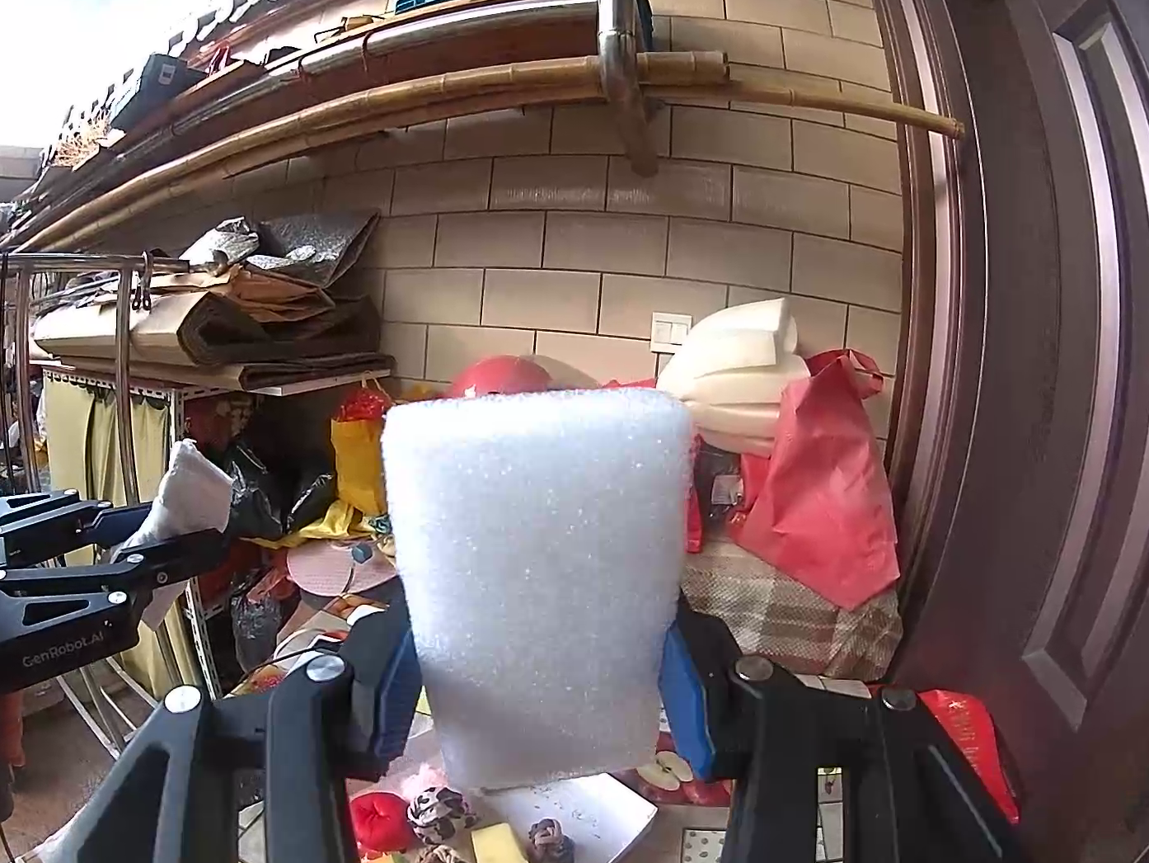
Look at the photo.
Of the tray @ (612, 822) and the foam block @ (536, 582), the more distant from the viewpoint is the tray.
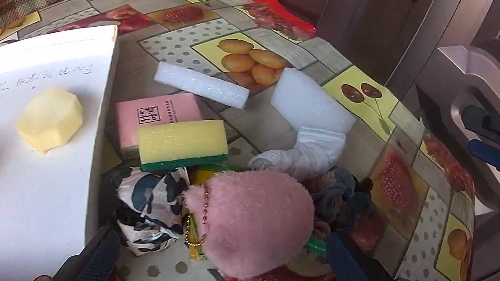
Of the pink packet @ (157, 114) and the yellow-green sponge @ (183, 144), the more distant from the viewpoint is the pink packet.
